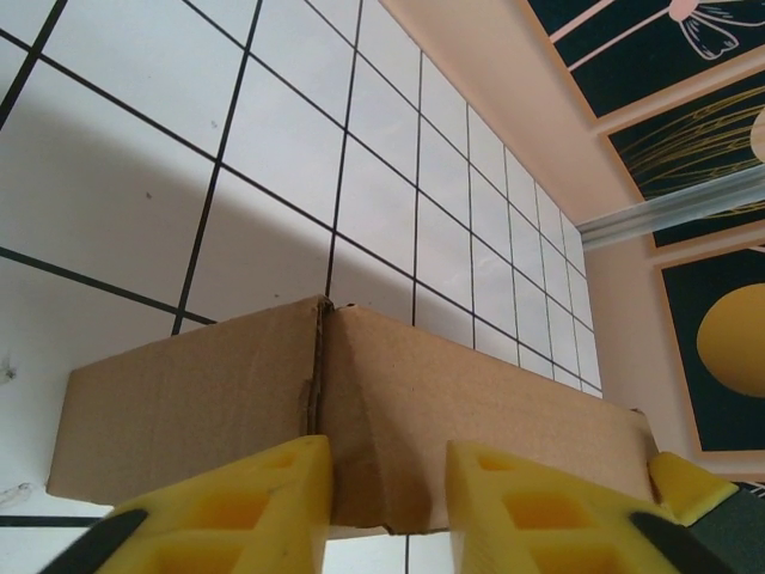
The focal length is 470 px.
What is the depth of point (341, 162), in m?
0.383
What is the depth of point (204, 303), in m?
0.261
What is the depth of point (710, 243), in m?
0.791
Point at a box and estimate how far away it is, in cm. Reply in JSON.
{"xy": [165, 411], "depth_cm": 14.0}
